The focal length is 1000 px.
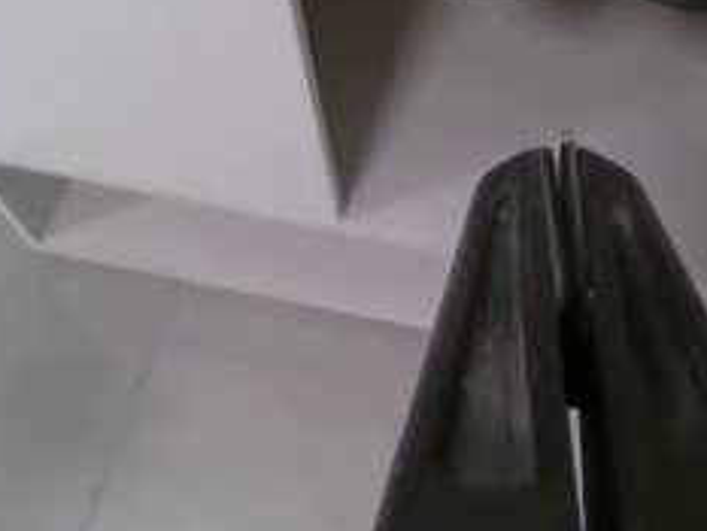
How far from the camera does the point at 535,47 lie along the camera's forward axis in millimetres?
766

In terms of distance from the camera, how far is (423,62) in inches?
30.49

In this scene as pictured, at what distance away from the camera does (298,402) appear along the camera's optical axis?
813 mm

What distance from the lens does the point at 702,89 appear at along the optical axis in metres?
0.707

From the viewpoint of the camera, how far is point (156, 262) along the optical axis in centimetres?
86.3

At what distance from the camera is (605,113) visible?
2.381 ft

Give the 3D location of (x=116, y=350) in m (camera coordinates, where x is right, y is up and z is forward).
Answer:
(-0.191, -0.068, 0.852)

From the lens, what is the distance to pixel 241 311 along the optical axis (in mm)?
842

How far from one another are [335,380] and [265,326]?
7.5 centimetres

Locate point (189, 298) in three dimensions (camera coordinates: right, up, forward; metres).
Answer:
(-0.133, -0.026, 0.853)

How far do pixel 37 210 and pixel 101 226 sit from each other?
52mm

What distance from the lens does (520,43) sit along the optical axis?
76.9 cm

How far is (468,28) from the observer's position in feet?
2.566

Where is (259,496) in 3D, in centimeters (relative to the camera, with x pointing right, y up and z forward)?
(-7.0, -17.6, 78.6)
